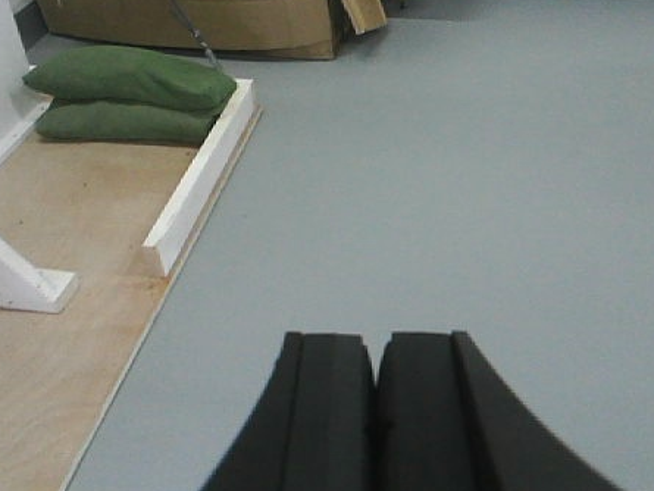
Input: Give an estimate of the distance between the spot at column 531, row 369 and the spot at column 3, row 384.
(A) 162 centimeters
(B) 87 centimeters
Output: B
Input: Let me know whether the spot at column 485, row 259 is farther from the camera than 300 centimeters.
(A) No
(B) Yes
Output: A
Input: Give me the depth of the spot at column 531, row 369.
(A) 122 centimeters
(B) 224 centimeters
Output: A
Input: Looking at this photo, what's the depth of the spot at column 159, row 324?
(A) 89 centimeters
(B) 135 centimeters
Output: B
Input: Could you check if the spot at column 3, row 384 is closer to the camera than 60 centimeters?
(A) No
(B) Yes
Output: A
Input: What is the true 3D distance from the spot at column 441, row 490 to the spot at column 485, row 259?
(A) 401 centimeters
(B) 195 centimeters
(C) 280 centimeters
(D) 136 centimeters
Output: D
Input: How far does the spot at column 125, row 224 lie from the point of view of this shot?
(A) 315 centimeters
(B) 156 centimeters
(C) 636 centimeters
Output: B
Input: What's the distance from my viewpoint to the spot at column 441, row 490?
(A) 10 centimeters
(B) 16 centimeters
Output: A
